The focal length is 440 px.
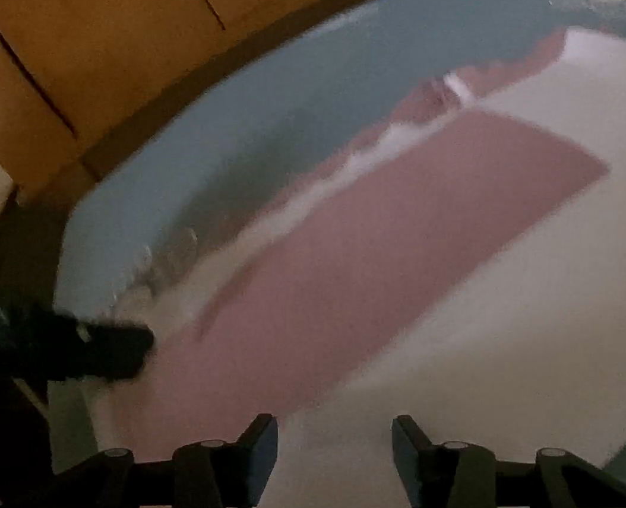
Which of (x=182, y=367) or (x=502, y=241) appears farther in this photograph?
(x=182, y=367)

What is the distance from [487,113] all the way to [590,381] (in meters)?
0.19

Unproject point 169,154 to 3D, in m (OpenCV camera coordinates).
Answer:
(-0.186, -0.135, 0.549)

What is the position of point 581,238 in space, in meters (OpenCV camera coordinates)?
(0.125, -0.012, 0.181)

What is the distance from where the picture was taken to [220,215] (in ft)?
1.24

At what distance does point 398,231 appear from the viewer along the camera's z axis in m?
0.24

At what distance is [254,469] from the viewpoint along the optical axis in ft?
0.32

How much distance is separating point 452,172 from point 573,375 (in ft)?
0.46

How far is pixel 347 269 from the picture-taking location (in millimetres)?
237

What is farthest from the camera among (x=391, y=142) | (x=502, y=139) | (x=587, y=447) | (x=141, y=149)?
(x=141, y=149)

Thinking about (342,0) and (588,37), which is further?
(342,0)

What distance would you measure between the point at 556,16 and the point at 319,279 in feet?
1.29

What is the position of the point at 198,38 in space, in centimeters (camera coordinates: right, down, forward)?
(-16.4, -31.3, 56.8)

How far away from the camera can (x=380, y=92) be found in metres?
0.40

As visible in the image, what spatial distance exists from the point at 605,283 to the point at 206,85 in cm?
58.4

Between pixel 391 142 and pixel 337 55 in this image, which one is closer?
pixel 391 142

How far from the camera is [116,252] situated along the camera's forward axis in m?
0.44

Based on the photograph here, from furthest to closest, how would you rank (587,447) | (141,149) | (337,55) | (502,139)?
(141,149) → (337,55) → (502,139) → (587,447)

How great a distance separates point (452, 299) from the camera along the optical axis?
19.3 cm

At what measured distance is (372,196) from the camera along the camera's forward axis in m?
0.27

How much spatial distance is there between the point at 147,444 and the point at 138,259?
8.72 inches

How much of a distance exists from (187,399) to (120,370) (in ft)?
0.19

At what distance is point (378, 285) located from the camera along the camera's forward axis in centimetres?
22.0
